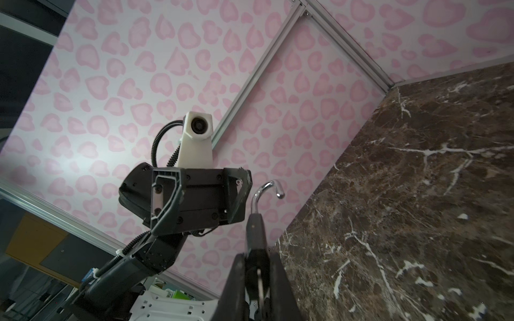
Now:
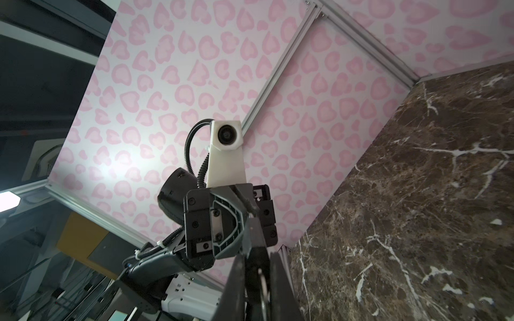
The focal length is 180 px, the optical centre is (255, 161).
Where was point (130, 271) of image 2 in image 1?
moved
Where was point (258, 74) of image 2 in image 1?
[241, 68]
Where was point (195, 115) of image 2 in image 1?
[172, 107]
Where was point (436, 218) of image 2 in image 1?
[409, 214]
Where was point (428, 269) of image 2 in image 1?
[402, 264]
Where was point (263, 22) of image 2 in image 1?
[248, 14]
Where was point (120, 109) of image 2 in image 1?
[85, 94]
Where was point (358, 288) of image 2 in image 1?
[336, 285]
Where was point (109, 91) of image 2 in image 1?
[71, 74]
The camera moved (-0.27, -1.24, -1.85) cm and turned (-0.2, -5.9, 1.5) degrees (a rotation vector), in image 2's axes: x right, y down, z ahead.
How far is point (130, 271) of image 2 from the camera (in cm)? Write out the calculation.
In image 1: it moved, so can't triangulate
Estimated depth ≈ 37.2 cm
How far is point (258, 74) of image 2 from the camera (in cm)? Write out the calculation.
In image 1: (241, 68)
Lens distortion: small, but non-square pixels can throw off triangulation
Estimated depth ≈ 63.3 cm
